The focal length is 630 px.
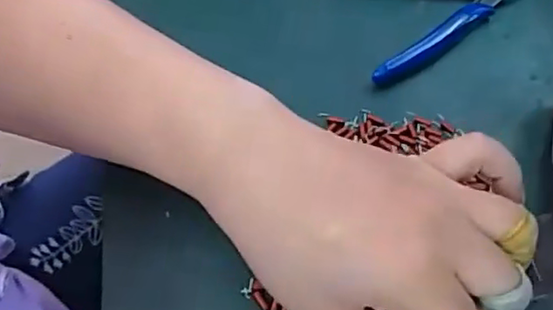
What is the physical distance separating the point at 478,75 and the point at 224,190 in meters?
0.185

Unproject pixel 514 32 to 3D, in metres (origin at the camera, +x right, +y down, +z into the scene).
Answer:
(0.147, -0.075, 0.370)

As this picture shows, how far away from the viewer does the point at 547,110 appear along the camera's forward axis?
34.2cm

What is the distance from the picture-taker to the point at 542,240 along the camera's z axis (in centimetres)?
29.1

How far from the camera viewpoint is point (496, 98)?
0.354 meters

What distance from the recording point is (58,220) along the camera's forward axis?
43.5 centimetres

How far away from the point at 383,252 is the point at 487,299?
5.1 cm

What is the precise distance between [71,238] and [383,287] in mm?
259

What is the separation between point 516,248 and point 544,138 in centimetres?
11.9

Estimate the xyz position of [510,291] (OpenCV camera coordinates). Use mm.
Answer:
(90, 53, 238)

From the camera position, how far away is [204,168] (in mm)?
257

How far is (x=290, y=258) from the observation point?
9.67 inches

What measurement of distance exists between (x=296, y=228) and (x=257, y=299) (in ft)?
0.247

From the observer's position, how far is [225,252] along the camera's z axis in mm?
316

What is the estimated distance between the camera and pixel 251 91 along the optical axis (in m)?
0.269

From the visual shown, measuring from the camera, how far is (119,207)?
0.332 m

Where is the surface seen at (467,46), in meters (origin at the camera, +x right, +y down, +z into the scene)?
(0.116, -0.065, 0.366)
